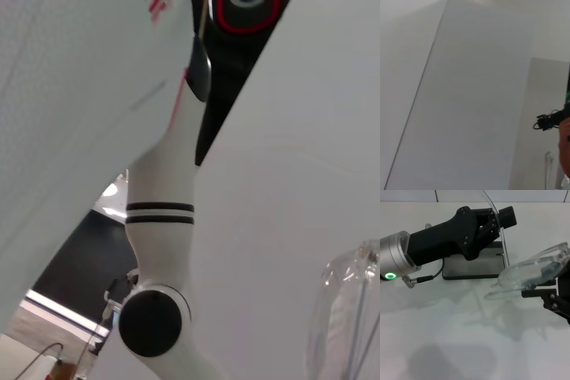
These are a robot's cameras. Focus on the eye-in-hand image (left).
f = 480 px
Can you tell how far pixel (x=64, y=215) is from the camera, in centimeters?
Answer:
29.7
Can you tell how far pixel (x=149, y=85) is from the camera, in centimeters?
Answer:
31.7
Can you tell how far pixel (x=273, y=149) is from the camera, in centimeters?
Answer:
86.1
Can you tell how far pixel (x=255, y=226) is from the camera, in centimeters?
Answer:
82.6
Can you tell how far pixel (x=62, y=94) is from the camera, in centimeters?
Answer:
23.0
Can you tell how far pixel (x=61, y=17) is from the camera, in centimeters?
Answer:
20.6
